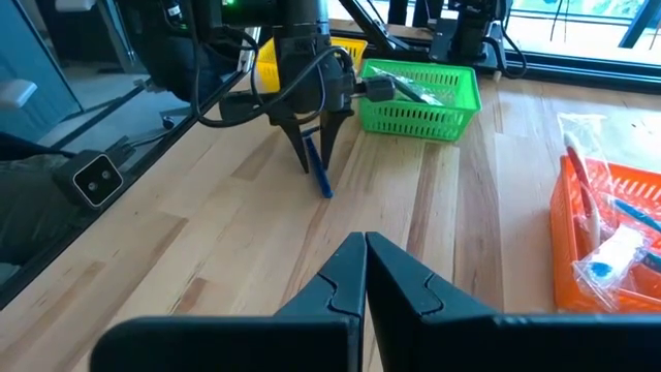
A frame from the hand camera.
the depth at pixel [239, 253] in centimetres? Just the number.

31.9

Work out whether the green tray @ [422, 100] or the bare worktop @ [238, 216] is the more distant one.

green tray

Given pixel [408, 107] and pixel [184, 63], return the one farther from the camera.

pixel [184, 63]

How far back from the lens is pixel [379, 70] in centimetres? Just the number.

46.1

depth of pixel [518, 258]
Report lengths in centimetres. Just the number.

31.3

